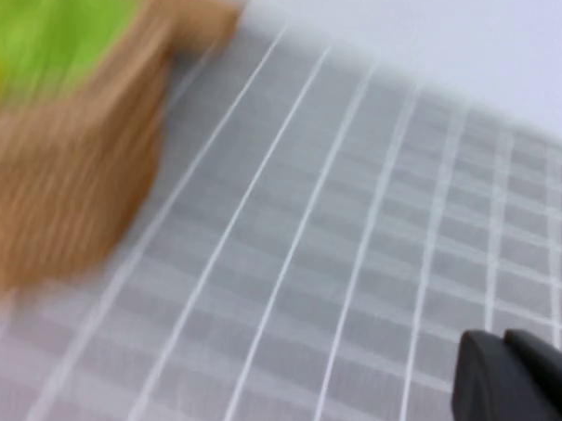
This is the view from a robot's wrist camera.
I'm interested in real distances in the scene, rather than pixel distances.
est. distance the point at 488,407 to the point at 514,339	25 millimeters
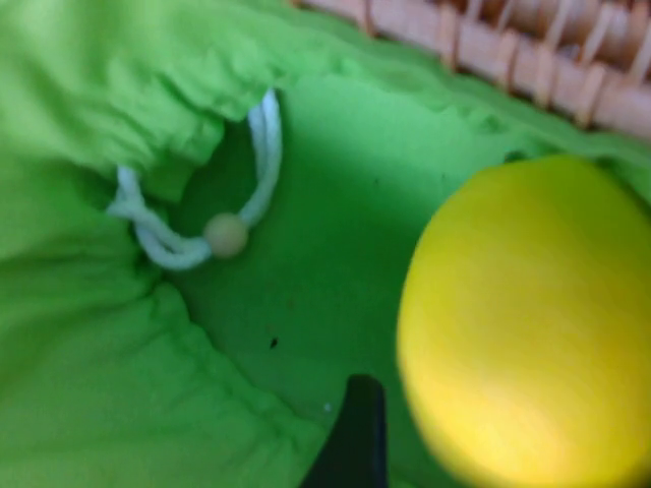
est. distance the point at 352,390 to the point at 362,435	15 millimeters
